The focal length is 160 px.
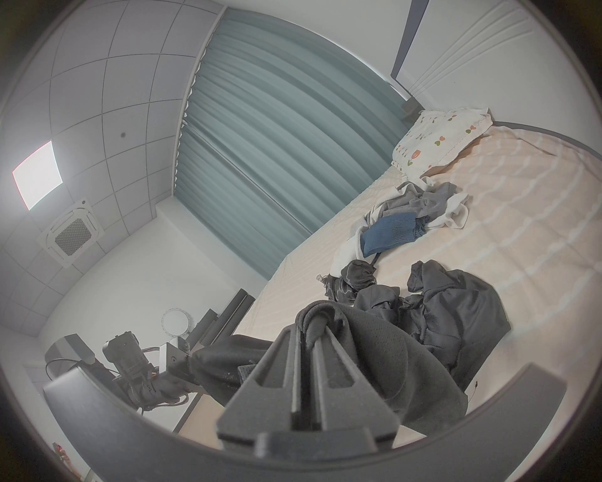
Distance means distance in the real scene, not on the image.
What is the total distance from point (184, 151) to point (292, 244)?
2311mm

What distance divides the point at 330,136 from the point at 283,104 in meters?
0.573

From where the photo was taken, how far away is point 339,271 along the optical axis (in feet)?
1.681

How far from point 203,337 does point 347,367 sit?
9.878 ft

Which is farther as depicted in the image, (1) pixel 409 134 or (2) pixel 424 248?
(1) pixel 409 134

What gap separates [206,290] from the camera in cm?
275.9

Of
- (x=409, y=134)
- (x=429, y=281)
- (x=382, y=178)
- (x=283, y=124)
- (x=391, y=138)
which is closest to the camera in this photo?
(x=429, y=281)

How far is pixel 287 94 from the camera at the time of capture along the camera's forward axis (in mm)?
1229

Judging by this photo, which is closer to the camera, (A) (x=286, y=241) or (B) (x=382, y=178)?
(B) (x=382, y=178)

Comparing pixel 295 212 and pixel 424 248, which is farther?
pixel 295 212

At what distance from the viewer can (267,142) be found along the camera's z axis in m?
1.598

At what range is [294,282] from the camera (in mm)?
1009

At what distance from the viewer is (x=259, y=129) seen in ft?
5.040

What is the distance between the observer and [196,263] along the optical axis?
2.884 meters

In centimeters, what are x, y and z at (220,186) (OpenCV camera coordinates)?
(-118.8, -81.4, 221.7)

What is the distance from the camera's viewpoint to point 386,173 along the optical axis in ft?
3.293

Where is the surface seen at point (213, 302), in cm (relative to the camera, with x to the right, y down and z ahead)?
(-162.4, 114.4, 273.5)

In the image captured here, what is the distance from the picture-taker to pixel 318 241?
1263 mm

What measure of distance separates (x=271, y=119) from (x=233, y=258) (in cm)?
247.5

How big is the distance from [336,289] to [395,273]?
193 millimetres

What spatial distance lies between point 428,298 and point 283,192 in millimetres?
1879

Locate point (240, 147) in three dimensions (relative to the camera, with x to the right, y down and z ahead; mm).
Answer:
(-722, -1136, 1735)

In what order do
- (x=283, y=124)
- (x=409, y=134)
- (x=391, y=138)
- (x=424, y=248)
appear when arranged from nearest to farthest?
(x=424, y=248), (x=409, y=134), (x=391, y=138), (x=283, y=124)
